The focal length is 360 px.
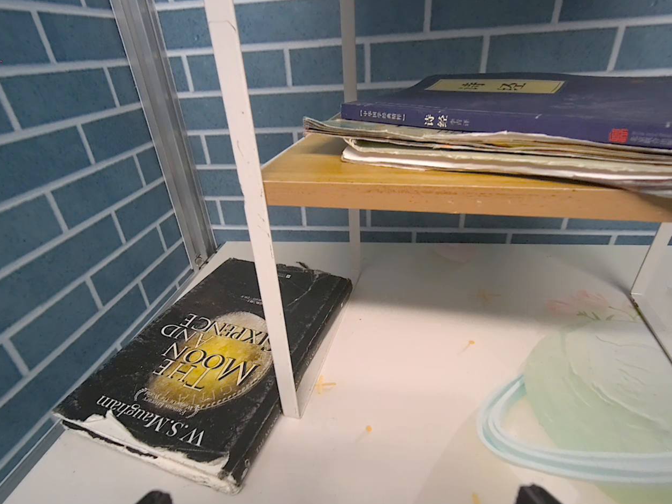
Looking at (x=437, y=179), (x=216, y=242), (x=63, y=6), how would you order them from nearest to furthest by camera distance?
(x=437, y=179) → (x=63, y=6) → (x=216, y=242)

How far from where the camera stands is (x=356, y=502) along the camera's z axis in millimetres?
198

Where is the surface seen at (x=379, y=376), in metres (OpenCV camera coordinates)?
(0.035, 0.094, 0.279)

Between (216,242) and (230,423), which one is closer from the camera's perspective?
(230,423)

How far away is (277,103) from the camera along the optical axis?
0.462m

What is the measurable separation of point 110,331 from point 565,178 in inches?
17.01

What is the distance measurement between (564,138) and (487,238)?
30.6 cm

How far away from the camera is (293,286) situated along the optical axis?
364 millimetres

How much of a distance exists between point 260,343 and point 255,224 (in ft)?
0.471

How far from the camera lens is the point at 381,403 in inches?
10.06

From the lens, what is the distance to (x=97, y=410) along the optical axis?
9.79 inches

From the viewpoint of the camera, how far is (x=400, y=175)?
0.167m

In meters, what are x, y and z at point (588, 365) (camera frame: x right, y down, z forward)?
(0.200, 0.085, 0.272)

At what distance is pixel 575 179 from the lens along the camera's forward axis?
0.146 m

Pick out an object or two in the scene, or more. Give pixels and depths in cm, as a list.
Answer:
- black book [203,368]: 27.6 cm

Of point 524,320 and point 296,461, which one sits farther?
point 524,320

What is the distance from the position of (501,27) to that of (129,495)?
1.587ft

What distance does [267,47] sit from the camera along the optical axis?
436mm
